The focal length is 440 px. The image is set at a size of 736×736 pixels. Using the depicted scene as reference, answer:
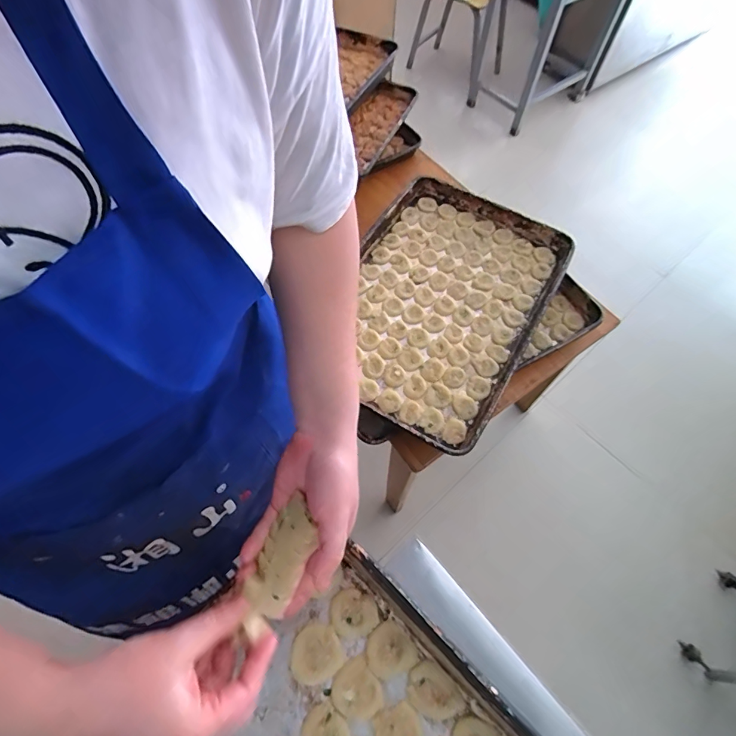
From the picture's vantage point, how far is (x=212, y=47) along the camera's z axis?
185 mm

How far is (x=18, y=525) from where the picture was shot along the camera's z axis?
0.30 m

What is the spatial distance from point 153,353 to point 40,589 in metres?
0.33

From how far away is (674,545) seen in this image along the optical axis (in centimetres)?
133.7

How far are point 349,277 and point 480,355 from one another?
548 mm

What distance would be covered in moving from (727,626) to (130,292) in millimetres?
1626

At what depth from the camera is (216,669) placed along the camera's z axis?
1.099ft

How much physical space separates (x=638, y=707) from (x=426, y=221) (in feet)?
4.78

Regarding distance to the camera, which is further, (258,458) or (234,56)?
(258,458)

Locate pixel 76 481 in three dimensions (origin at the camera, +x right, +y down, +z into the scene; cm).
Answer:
(-19.1, 7.4, 28.7)

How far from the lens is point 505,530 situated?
1538 millimetres

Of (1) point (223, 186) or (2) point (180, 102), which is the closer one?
(2) point (180, 102)

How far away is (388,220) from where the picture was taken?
103.1 cm

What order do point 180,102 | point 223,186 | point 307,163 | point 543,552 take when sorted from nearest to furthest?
point 180,102 < point 223,186 < point 307,163 < point 543,552

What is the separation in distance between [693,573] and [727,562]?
0.09m

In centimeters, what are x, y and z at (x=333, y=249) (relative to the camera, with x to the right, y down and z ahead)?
(-3.0, -10.4, 38.4)

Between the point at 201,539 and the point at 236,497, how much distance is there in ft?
0.18

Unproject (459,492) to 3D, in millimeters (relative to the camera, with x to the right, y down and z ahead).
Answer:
(332, 454, 1596)

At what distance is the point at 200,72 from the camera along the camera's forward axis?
0.601 ft

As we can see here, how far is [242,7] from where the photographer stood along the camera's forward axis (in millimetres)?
185

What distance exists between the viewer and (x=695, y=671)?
1134 millimetres

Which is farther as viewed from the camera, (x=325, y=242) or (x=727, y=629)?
(x=727, y=629)

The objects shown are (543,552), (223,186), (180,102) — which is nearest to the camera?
(180,102)
